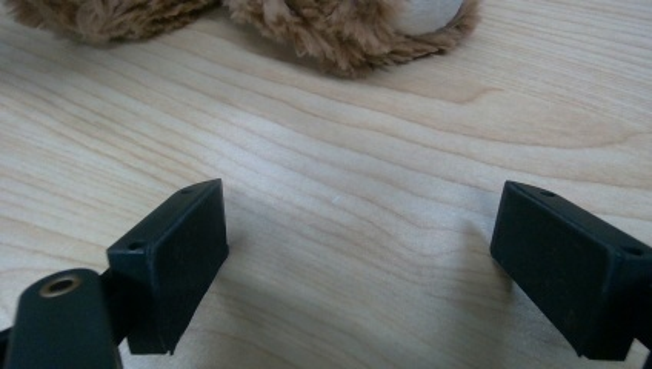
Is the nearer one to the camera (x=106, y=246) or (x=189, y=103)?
(x=106, y=246)

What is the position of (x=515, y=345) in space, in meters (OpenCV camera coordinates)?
(0.053, 0.045, 0.093)

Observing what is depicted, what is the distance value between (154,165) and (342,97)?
0.07 metres

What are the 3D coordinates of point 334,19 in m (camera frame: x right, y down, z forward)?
(0.003, -0.061, 0.122)

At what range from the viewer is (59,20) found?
0.14 metres

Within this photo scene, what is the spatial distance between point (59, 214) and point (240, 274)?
6.6cm

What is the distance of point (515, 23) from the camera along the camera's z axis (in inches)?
5.93

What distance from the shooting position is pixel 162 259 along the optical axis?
0.205ft

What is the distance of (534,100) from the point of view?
0.431ft

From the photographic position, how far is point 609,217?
11.0 centimetres

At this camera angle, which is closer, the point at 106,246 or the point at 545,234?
the point at 545,234

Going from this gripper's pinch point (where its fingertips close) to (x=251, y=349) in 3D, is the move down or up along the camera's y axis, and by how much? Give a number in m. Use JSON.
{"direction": "down", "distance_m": 0.040}

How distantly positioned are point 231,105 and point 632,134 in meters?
0.15

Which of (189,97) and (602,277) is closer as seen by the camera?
(602,277)

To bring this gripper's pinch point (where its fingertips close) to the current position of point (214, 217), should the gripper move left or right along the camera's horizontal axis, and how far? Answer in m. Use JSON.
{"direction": "left", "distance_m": 0.037}

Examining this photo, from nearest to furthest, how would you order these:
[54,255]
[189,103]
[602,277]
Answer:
[602,277] < [54,255] < [189,103]

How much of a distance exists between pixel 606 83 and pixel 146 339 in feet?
0.59

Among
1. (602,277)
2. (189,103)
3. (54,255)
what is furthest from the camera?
(189,103)

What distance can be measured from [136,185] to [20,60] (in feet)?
0.28

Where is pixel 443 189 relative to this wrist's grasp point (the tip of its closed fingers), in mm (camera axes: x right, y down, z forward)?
(32, -5, 2)

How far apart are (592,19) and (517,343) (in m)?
0.15

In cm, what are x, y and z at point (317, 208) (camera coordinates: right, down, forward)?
(-0.3, 0.8, 11.1)

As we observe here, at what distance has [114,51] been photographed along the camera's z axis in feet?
0.47

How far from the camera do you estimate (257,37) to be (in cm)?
14.6

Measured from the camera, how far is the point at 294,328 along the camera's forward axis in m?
0.10

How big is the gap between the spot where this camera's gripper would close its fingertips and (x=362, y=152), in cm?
2.0

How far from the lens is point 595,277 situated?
62 millimetres
